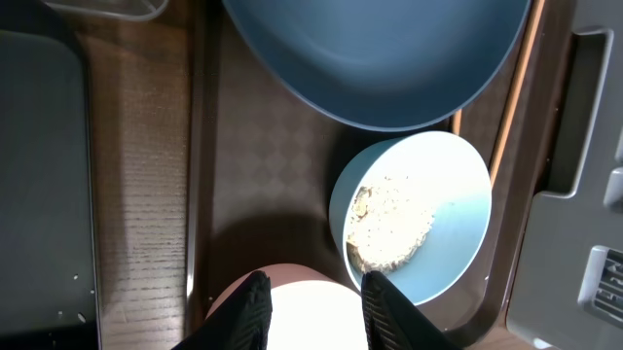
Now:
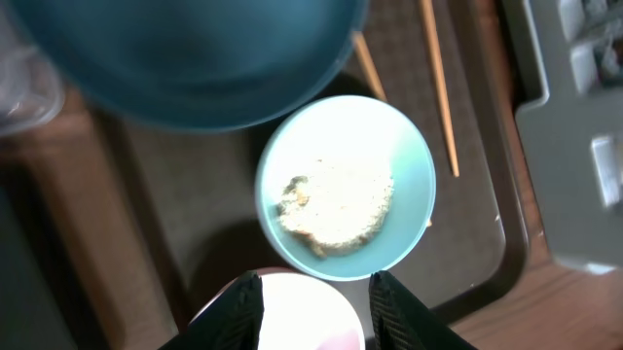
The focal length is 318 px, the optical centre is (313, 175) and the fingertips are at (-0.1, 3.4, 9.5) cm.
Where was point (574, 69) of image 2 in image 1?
[609, 184]
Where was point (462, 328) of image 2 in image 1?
out of view
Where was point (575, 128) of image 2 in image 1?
[583, 231]
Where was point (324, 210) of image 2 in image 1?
[376, 229]
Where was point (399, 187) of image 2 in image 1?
[441, 228]
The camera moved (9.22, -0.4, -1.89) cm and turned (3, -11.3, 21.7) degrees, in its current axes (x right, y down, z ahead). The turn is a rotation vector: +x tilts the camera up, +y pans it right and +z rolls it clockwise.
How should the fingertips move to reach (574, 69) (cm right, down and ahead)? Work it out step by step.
In image 1: (609, 184)
Lens distortion: small
Corrected for the turn = (609, 184) rotated by (-3, 11.3, -21.7) degrees = (729, 54)
Parallax in x = 729 - 574 = 155 px
Pixels from centre = 729 - 313 = 416 px
Depth = (focal length * move right - pixels from centre * move ahead) / parallax = (318 * 9.22 - 416 * (-1.89)) / 155 = (2931.96 - (-786.24)) / 155 = 3718.2 / 155 = 24.0 cm
Right of the camera: about 20.0 cm
Down from the camera: about -8.2 cm
From the fingertips = (right, down, depth) - fingertips = (20.0, -8.2, 24.0) - (-0.1, 3.4, 9.5) = (20.1, -11.6, 14.5) cm
Between the fingers? no
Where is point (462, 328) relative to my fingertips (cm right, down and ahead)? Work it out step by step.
In image 1: out of view, so can't triangulate
Estimated depth: about 28.9 cm
Right of the camera: about 13.8 cm
Down from the camera: about 14.1 cm
From the fingertips = (right, down, depth) - fingertips = (13.8, 14.1, 28.9) - (-0.1, 3.4, 9.5) = (13.9, 10.7, 19.4) cm
Between the fingers? no
